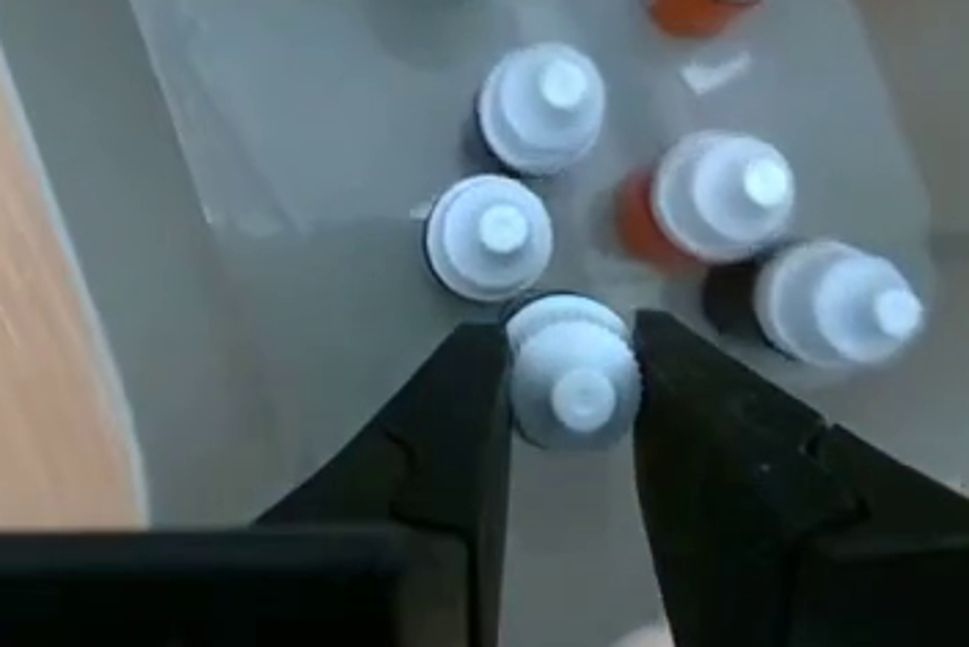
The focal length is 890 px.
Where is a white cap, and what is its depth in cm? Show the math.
Pixel: (491, 240)
Endpoints: (490, 177), (490, 301)
Apparent span = 301 - 177 = 124 px
Real span ≈ 1.7 cm
Depth = focal length * real span / apparent span = 890 * 1.7 / 124 = 12.2 cm
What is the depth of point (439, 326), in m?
0.16
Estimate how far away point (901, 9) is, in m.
0.15
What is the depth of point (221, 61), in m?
0.15
